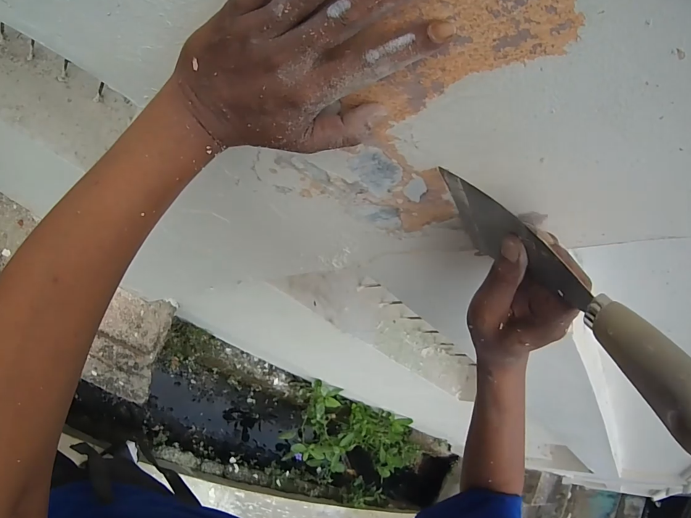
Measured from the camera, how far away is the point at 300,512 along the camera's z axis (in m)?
1.529

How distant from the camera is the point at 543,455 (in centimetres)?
213.8

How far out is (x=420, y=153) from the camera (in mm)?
222

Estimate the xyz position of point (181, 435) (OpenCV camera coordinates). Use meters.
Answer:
(-0.794, 0.856, 1.582)

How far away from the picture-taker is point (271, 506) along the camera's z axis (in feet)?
4.571

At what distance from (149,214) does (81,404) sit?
5.148 feet

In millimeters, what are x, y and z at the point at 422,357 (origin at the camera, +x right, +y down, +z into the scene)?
(208, 256, 972)

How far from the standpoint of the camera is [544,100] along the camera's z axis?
15.7 cm

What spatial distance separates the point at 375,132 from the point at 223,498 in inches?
60.78

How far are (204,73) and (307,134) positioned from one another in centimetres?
6.6

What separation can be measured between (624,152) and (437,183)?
0.124m

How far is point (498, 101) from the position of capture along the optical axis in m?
0.169

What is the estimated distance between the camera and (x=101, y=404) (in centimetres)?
133.4

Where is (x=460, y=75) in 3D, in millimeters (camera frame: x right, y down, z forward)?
(58, -90, 164)

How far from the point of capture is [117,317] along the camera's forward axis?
90.1 cm

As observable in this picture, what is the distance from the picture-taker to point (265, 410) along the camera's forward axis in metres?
1.992
